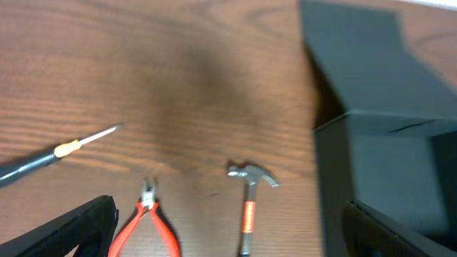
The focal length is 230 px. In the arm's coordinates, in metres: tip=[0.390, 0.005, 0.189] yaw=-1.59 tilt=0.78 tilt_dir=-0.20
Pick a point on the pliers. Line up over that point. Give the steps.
Pliers: pixel (148, 204)
Where the gripper would land: (199, 204)
Error right in the picture ≈ -0.059 m
Error up in the picture ≈ -0.001 m
Picture right, in the arm's axes = (cos(yaw), sin(yaw)) = (cos(-1.59), sin(-1.59)) = (-0.019, -1.000)
Picture up, in the arm's axes = (-sin(yaw), cos(yaw)) = (1.000, -0.019)
Move = error right × picture right + error up × picture up = -0.059 × (-0.019, -1.000) + (-0.001) × (1.000, -0.019) = (0.000, 0.059) m
Goal = tip + move = (0.390, 0.005) + (0.000, 0.059) = (0.390, 0.064) m
Distance to move = √(0.000² + 0.059²) = 0.059 m
Lined up before moving (within 0.02 m)? 0.059 ≥ 0.02, so no
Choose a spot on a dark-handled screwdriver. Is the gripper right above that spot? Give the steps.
Dark-handled screwdriver: pixel (13, 170)
Where the gripper would land: (199, 204)
Error right in the picture ≈ -0.200 m
Error up in the picture ≈ 0.031 m
Picture right, in the arm's axes = (cos(yaw), sin(yaw)) = (cos(-1.59), sin(-1.59)) = (-0.019, -1.000)
Picture up, in the arm's axes = (-sin(yaw), cos(yaw)) = (1.000, -0.019)
Move = error right × picture right + error up × picture up = -0.200 × (-0.019, -1.000) + 0.031 × (1.000, -0.019) = (0.035, 0.199) m
Goal = tip + move = (0.390, 0.005) + (0.035, 0.199) = (0.425, 0.204) m
Distance to move = √(0.035² + 0.199²) = 0.202 m
Lined up (within 0.02 m)? 0.202 ≥ 0.02, so no
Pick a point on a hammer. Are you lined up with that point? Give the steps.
Hammer: pixel (251, 172)
Where the gripper would land: (199, 204)
Error right in the picture ≈ 0.063 m
Error up in the picture ≈ 0.039 m
Picture right, in the arm's axes = (cos(yaw), sin(yaw)) = (cos(-1.59), sin(-1.59)) = (-0.019, -1.000)
Picture up, in the arm's axes = (-sin(yaw), cos(yaw)) = (1.000, -0.019)
Move = error right × picture right + error up × picture up = 0.063 × (-0.019, -1.000) + 0.039 × (1.000, -0.019) = (0.038, -0.064) m
Goal = tip + move = (0.390, 0.005) + (0.038, -0.064) = (0.428, -0.059) m
Distance to move = √(0.038² + (-0.064)²) = 0.074 m
Lined up (within 0.02 m)? 0.074 ≥ 0.02, so no
